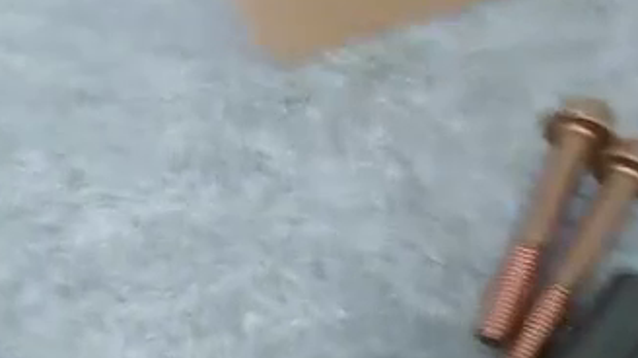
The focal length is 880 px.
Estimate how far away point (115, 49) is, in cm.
29.0
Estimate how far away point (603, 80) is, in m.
0.263
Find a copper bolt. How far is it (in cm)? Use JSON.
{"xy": [580, 129], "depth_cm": 24.0}
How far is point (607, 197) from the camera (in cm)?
23.3
